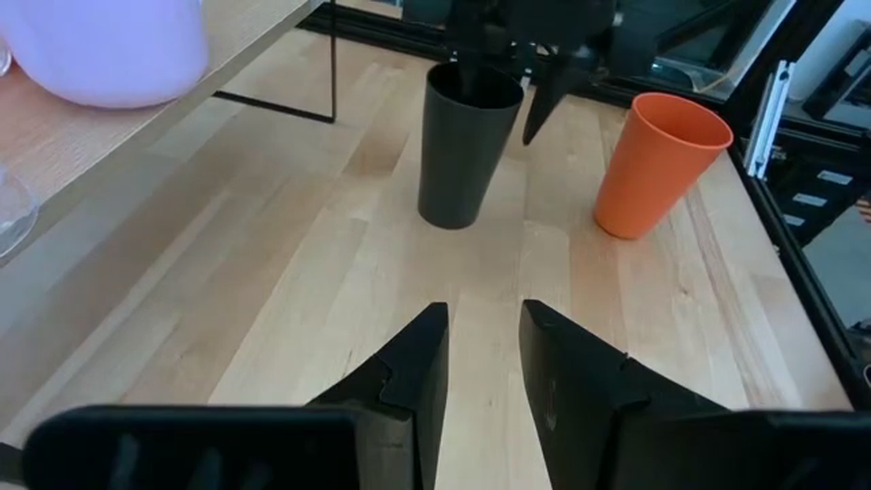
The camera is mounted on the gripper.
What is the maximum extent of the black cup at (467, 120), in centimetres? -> 13.3 cm.
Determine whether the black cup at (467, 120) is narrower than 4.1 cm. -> No.
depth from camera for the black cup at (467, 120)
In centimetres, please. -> 32.6 cm.
